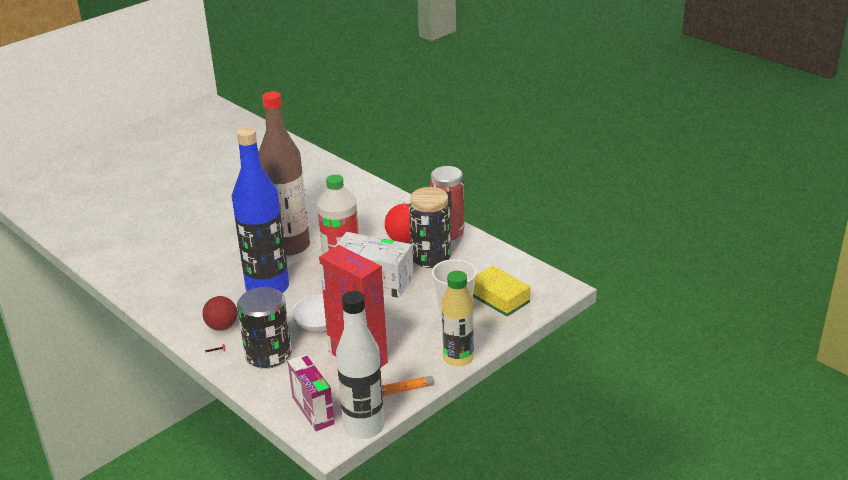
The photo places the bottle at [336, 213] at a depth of 1.83 metres.
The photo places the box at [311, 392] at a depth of 1.49 metres.
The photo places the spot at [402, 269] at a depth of 1.78 metres.
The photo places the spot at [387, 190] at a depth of 2.10 metres.
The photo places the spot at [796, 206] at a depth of 3.65 metres.
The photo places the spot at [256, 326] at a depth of 1.60 metres.
